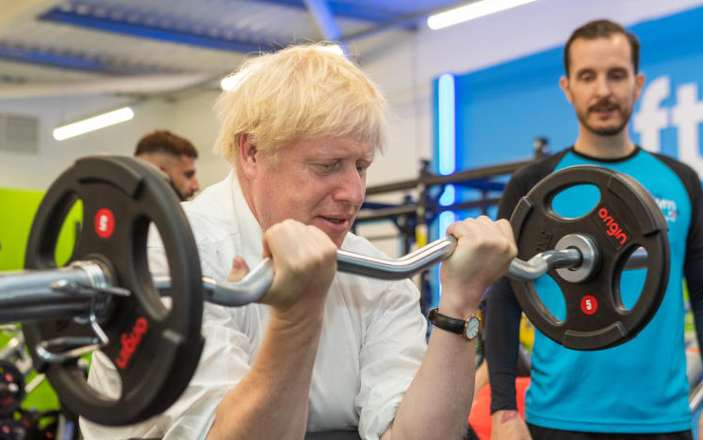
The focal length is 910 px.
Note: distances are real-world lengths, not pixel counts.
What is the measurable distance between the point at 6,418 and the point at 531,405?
4.41 meters

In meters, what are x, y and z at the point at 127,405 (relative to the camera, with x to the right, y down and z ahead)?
(-0.23, 0.19, 0.92)

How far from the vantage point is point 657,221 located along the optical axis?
1379 millimetres

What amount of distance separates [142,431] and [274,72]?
569 millimetres

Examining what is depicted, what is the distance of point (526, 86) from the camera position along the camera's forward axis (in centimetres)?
772

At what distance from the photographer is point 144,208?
921 mm

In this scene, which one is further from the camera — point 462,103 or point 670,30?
point 462,103

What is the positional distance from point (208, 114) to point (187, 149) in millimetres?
8484

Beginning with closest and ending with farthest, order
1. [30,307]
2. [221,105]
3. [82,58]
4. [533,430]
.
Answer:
[30,307]
[221,105]
[533,430]
[82,58]

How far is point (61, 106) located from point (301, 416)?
11221 mm

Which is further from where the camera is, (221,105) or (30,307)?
(221,105)

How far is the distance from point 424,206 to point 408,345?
4.03 meters

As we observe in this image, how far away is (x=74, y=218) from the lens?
9539mm

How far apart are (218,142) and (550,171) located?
0.86m

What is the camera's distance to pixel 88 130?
10609 mm

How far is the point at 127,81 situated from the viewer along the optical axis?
10.5 meters

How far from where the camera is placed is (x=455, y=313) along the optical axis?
134 centimetres

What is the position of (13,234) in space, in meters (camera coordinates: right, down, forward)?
(-3.40, 0.14, 9.13)

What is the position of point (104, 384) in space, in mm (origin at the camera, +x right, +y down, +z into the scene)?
(-329, 218, 1202)

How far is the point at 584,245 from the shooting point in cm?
146

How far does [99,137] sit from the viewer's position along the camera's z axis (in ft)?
38.8

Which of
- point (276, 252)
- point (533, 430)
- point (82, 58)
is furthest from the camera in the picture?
point (82, 58)

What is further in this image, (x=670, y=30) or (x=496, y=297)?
(x=670, y=30)
